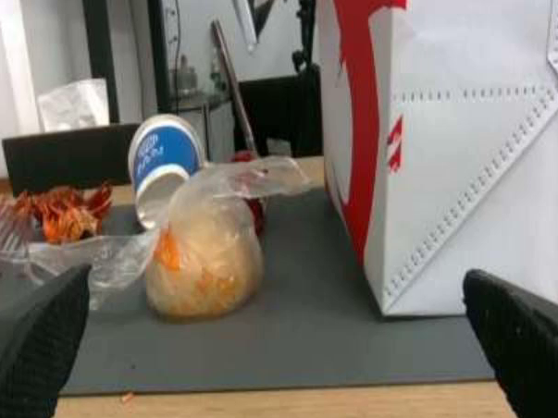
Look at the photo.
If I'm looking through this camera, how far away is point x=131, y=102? Roughly 48.1in.
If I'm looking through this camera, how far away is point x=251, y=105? Roughly 108.0in.
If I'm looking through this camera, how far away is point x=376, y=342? Roughly 9.6in.
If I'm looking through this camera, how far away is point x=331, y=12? Roughly 13.9in.
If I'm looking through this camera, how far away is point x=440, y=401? Roughly 7.8in.
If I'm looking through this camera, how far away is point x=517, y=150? Roughly 9.8in.
